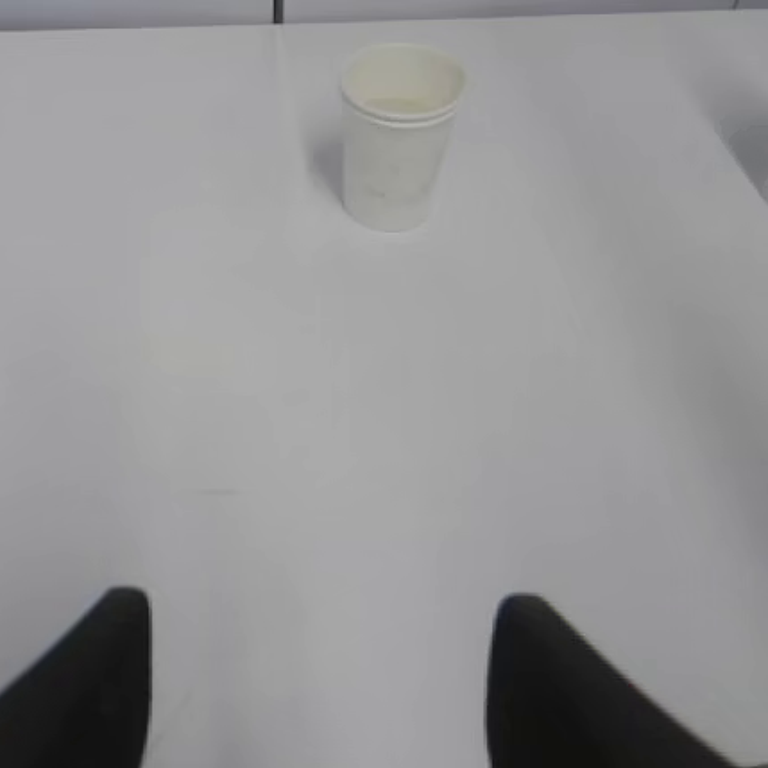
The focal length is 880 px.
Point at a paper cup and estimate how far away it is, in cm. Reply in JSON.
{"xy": [398, 88], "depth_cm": 52.0}
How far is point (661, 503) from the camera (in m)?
0.413
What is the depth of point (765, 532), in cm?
40.5
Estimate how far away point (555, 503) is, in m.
0.411
